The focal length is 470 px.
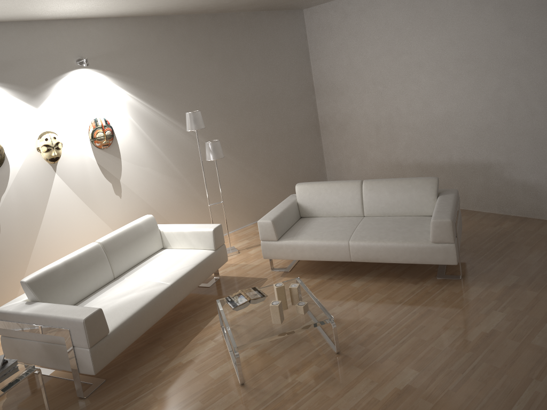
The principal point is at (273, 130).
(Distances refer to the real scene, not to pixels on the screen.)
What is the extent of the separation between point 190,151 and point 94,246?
191 cm

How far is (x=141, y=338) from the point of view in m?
3.78

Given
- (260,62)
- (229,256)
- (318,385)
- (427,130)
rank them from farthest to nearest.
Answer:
(260,62) → (427,130) → (229,256) → (318,385)

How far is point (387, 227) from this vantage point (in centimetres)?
426

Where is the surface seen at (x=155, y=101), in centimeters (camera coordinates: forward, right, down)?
(538, -136, -33)

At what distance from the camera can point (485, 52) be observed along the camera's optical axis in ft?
16.5

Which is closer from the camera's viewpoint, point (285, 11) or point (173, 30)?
point (173, 30)

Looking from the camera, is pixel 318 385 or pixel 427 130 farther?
pixel 427 130

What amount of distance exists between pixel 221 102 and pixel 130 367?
10.9 feet

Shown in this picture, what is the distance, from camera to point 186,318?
13.1 ft

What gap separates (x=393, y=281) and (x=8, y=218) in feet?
11.8

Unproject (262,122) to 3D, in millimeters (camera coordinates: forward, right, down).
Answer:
(6399, -150, -105)

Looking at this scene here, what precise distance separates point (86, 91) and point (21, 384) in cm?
270

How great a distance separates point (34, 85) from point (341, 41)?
3886 millimetres

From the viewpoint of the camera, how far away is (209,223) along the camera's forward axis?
584 centimetres

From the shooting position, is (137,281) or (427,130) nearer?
(137,281)

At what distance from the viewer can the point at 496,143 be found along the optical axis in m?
5.14

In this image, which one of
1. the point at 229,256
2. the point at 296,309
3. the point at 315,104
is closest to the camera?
the point at 296,309

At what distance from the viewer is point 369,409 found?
8.64 feet

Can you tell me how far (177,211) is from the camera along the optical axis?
218 inches

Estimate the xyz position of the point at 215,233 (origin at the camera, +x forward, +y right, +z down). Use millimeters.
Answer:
(4441, -555, 982)

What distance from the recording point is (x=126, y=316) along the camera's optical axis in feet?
11.0

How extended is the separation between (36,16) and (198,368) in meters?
3.41
